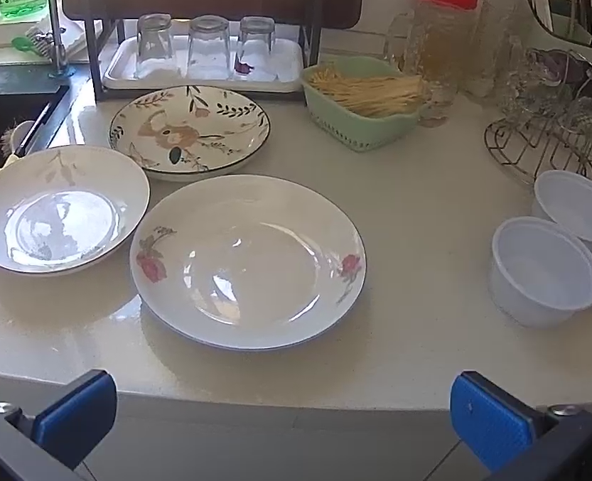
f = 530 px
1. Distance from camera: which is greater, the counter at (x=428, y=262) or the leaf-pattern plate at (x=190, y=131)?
the leaf-pattern plate
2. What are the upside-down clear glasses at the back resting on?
A white tray
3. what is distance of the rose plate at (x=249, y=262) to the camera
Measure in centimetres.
48.4 cm
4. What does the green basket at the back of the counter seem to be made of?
The green basket seems to be made of plastic.
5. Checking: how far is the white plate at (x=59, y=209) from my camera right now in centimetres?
51.6 cm
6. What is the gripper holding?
Nothing
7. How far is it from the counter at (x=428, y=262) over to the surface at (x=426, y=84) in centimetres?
22.0 cm
